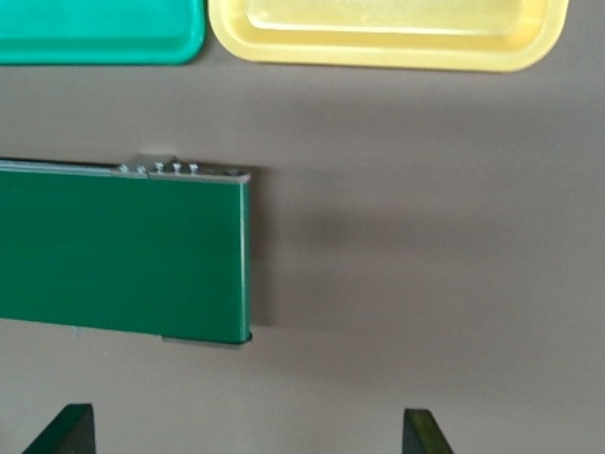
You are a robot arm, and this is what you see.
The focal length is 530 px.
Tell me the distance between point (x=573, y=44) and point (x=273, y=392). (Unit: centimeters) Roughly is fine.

43 cm

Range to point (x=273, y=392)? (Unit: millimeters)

571 mm

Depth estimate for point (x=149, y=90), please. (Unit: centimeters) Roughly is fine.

47 cm

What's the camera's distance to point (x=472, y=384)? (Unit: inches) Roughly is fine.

21 in

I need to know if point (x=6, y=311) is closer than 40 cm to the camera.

No

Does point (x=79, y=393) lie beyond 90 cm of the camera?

No

